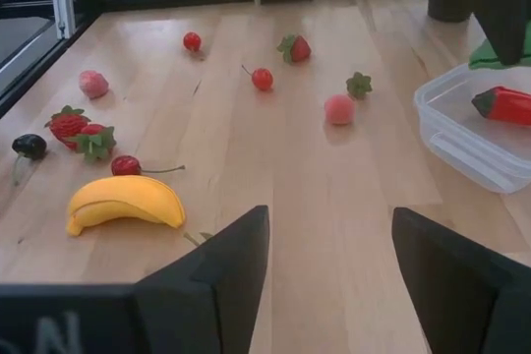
Tell me if the red pepper at (519,108) is further right than the fingers.
yes
The red pepper at (519,108): how far in front of the fingers, along the direction the hand points?
approximately 8.3 in
Estimate the vertical offset, in the tool frame, from the end-effector axis to the red pepper at (519,108).
up: 0.4 in
